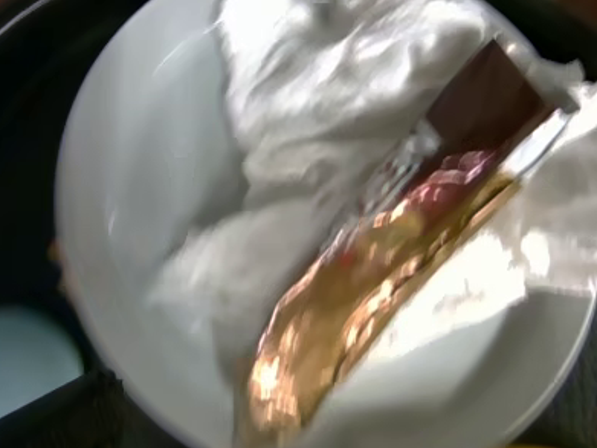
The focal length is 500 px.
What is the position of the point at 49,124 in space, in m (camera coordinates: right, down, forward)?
(-0.098, -0.040, 0.208)

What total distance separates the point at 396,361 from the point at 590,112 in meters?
0.115

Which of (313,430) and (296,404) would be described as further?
(313,430)

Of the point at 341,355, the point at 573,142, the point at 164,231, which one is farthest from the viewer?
the point at 164,231

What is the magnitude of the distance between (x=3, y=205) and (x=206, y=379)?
11.4 centimetres

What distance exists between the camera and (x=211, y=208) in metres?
0.195

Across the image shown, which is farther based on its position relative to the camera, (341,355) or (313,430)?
(313,430)

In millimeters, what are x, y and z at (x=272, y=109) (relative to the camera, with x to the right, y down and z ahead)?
(-9, -41, 177)

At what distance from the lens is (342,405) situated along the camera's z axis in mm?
200

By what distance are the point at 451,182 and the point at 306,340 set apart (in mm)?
73

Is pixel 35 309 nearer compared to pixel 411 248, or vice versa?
pixel 411 248

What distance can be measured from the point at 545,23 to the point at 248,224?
0.121m

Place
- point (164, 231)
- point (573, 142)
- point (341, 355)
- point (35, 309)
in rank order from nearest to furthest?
point (573, 142)
point (341, 355)
point (164, 231)
point (35, 309)

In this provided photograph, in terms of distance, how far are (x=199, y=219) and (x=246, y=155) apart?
0.108 feet

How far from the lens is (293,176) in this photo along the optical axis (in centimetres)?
18.0

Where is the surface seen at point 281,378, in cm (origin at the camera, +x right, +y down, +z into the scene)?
(-0.5, 5.3, 17.4)

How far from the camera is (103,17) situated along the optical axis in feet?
0.605

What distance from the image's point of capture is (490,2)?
13.6 centimetres

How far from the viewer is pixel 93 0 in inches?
7.04

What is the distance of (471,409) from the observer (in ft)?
0.589

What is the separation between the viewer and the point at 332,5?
15.8 centimetres

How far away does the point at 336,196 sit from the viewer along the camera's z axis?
0.564ft
